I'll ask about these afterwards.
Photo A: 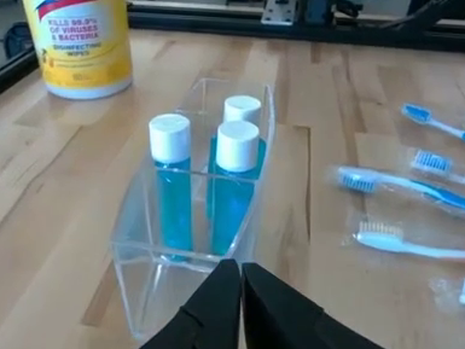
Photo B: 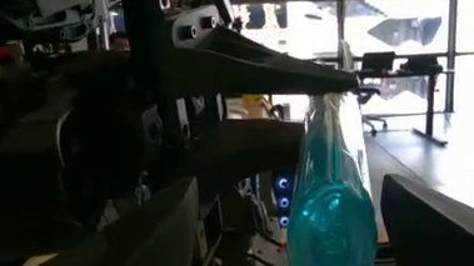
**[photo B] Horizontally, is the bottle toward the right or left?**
right

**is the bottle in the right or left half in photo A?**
left

